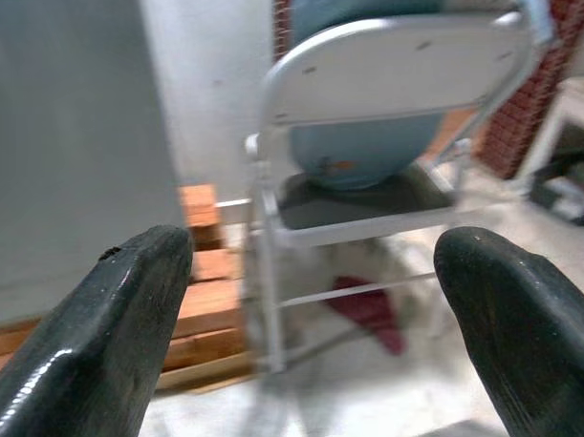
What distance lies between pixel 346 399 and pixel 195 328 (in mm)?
363

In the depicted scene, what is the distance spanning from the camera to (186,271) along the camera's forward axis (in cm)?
9.9

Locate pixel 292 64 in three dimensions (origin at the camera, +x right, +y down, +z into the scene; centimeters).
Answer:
(0.1, -19.1, 47.8)

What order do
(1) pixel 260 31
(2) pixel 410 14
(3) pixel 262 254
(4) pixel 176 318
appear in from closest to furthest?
(4) pixel 176 318, (2) pixel 410 14, (3) pixel 262 254, (1) pixel 260 31

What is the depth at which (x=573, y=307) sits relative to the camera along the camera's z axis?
0.206 ft

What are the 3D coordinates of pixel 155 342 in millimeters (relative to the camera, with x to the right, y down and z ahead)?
(-28, 25, 78)

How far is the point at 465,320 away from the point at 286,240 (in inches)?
25.23

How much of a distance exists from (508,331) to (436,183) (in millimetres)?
818

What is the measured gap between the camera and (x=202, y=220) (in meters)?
1.003

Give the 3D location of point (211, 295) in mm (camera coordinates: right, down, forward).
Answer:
(-172, 165, 824)

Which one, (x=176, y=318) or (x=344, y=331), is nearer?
(x=176, y=318)

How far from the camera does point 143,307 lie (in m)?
0.071

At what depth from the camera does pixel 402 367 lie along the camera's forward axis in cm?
90.0

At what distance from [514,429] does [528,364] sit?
0.049 ft

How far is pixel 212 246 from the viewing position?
1.044 m

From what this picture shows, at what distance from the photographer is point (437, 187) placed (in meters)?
0.831

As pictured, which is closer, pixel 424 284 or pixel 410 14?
pixel 410 14

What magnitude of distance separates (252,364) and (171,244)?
33.92 inches

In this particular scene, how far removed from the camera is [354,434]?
0.796 meters

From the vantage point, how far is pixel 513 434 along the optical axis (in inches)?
2.89

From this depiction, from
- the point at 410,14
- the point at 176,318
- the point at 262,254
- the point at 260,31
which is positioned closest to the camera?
the point at 176,318

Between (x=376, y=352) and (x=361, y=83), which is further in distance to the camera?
(x=376, y=352)

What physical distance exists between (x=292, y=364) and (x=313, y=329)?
108mm
